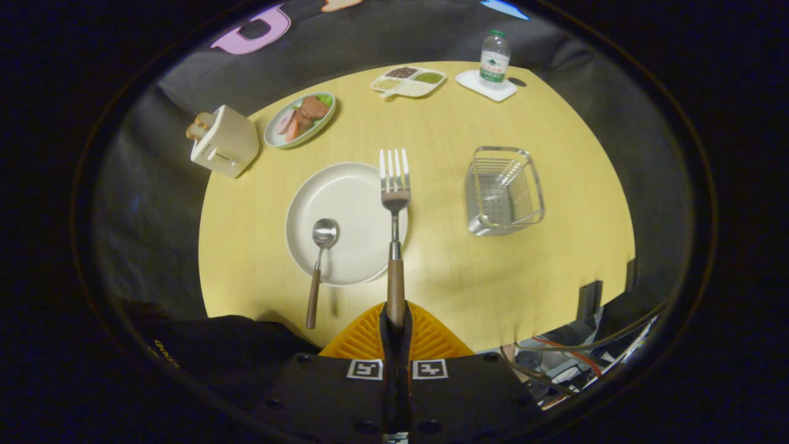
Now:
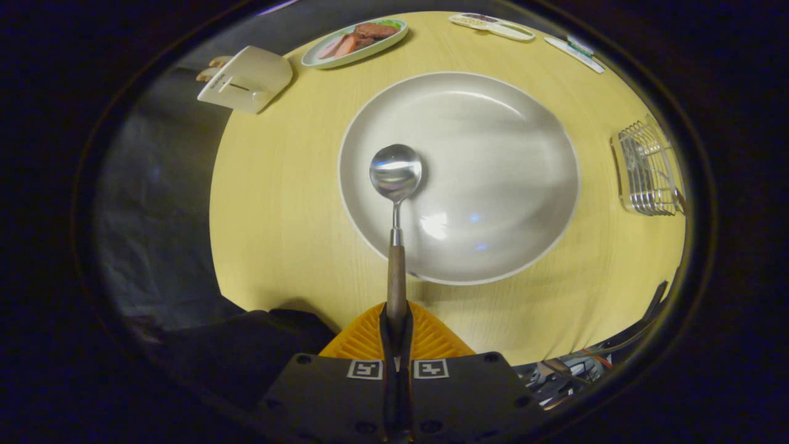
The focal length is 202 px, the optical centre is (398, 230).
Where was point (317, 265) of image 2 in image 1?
[277, 284]
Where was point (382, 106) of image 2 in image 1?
[307, 189]
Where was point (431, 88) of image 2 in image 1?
[334, 174]
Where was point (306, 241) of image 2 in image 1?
[270, 270]
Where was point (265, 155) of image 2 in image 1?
[243, 213]
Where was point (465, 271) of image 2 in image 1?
[347, 281]
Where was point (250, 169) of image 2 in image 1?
[233, 221]
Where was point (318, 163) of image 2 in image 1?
[276, 222]
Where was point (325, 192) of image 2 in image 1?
[280, 241]
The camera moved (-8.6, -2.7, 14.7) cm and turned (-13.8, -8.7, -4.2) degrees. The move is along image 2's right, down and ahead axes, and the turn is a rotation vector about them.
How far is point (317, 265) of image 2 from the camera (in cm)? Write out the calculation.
Same point in image 1: (277, 284)
Lens distortion: too large to triangulate
Depth ≈ 21.5 cm
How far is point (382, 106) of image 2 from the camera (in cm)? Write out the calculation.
Same point in image 1: (307, 189)
Lens distortion: too large to triangulate
Depth ≈ 16.8 cm
